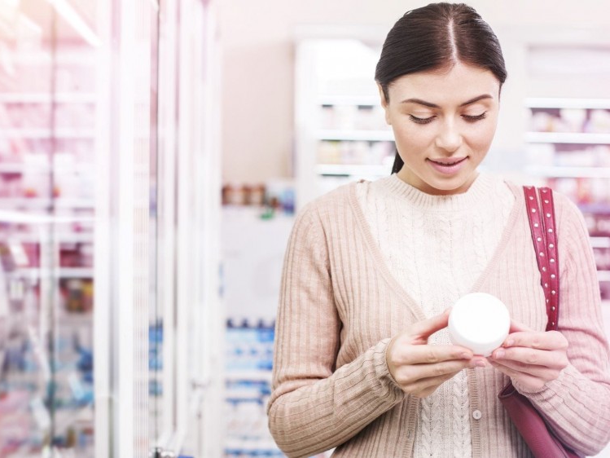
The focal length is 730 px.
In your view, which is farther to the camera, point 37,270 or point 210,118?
point 210,118

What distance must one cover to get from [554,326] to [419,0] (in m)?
4.93

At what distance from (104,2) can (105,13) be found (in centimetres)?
2

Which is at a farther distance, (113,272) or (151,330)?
(151,330)

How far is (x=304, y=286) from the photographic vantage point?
1133mm

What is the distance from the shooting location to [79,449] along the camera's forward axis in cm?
151

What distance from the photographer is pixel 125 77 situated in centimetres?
134

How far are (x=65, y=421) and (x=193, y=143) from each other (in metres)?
1.56

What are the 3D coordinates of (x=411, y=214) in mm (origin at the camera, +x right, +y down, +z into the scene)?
(175, -23, 1190)

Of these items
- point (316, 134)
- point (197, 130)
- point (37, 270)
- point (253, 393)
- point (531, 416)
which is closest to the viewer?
point (531, 416)

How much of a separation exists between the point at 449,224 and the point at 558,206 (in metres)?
0.17

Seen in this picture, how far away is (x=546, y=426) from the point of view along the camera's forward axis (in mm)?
1051

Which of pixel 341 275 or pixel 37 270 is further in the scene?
pixel 37 270

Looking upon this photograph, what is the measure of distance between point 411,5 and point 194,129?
3315 mm

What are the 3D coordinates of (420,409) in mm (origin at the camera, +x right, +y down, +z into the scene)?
(175, 273, 1100)

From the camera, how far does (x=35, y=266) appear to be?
170 cm

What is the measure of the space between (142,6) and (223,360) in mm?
3272

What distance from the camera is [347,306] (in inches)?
44.2

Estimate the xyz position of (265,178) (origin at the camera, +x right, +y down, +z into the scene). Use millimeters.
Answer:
(-316, -397, 5744)

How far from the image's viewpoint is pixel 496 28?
550cm

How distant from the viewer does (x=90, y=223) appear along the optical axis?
5.37 ft

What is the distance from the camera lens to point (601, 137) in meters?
5.78

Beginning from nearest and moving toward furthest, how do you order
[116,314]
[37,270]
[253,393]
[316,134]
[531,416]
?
[531,416] → [116,314] → [37,270] → [253,393] → [316,134]
